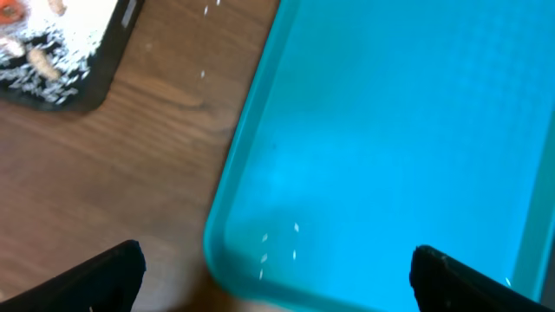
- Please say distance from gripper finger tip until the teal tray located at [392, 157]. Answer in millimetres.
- My estimate: 193 millimetres.
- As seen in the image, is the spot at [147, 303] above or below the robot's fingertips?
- The spot at [147, 303] appears below the robot's fingertips in the image.
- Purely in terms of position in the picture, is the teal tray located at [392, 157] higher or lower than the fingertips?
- In the picture, the teal tray located at [392, 157] appears higher than the fingertips.
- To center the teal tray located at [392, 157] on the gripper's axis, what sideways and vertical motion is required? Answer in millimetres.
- Move 103 millimetres right and 40 millimetres down.
